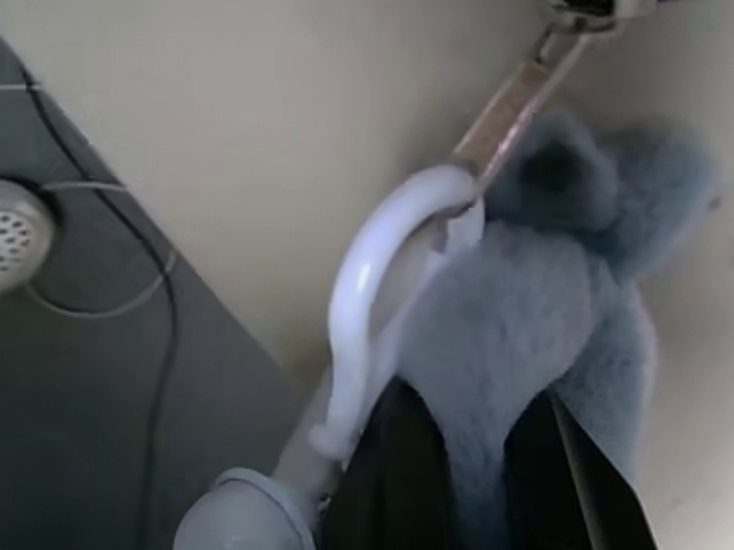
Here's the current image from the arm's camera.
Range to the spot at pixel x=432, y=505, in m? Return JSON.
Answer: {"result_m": 0.093}
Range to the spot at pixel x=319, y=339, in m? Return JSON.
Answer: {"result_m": 0.157}
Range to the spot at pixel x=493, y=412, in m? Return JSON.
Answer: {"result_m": 0.110}
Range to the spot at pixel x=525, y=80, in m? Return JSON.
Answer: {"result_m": 0.128}
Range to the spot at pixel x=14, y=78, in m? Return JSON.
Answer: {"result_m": 0.974}
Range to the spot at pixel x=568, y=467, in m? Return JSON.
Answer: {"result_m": 0.098}
